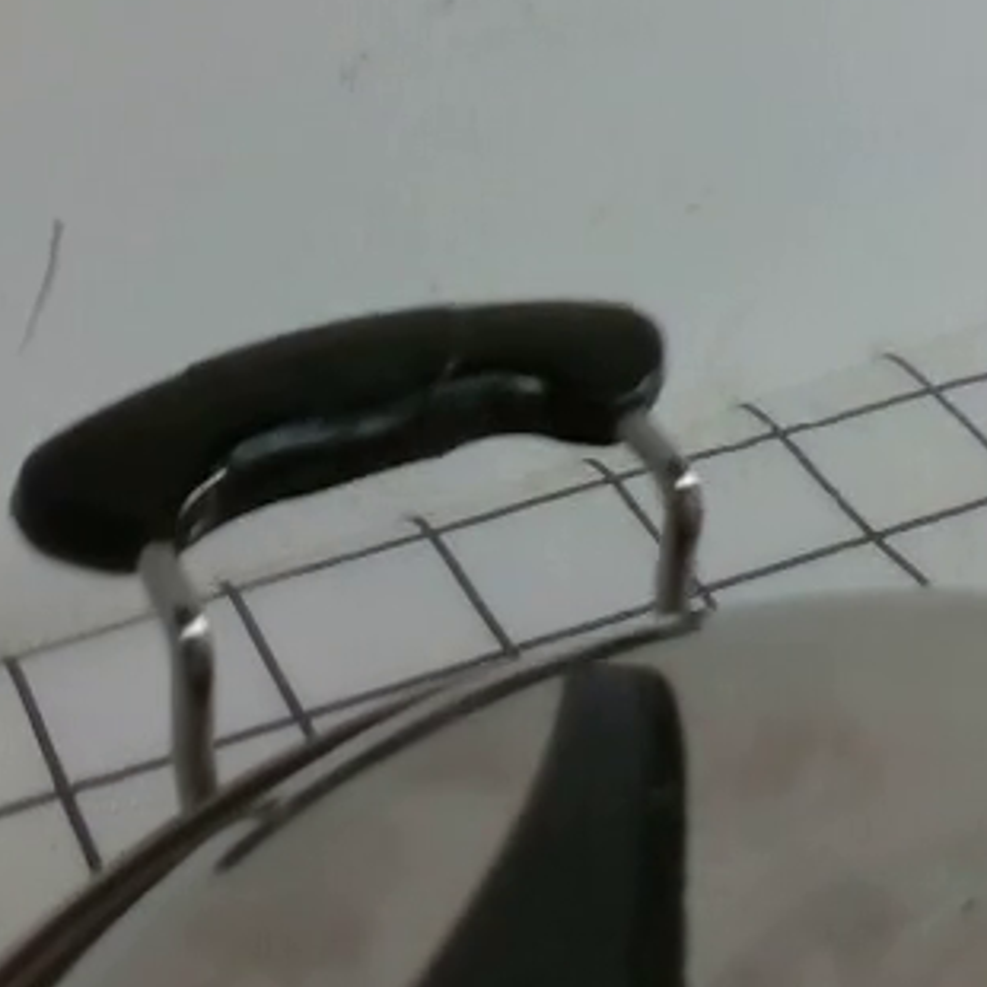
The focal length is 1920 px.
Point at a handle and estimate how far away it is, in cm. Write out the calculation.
Position in the image: (316, 409)
Edge pixels: (14, 505), (657, 334)
Size in the image = sqrt((657 - 14)^2 + (505 - 334)^2) = 665 px
Real size ≈ 8.3 cm
Distance from the camera = focal length * real size / size in the image = 1920 * 8.3 / 665 = 24.0 cm
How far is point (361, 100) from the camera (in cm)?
40.5
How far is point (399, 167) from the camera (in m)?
0.424
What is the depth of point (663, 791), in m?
0.095
